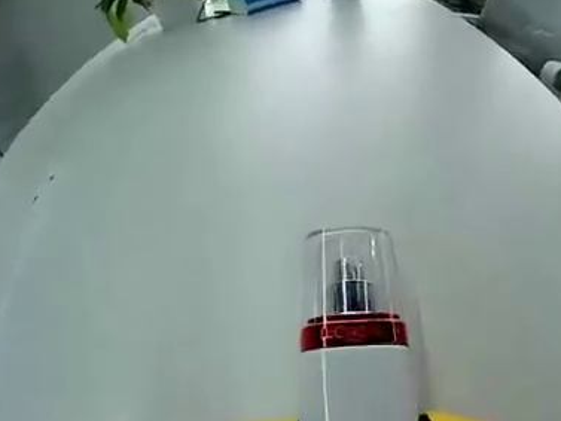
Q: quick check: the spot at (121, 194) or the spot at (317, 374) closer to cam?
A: The spot at (317, 374) is nearer the lens.
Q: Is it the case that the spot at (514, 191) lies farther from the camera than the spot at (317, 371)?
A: Yes.
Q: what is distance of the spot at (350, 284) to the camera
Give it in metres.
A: That's 0.096 m.
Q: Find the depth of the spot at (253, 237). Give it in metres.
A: Close to 0.172 m.
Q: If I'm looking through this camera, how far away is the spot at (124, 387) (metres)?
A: The depth is 0.133 m.
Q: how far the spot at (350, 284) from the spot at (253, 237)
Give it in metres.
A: 0.085 m
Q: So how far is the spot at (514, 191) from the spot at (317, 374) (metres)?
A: approx 0.162 m
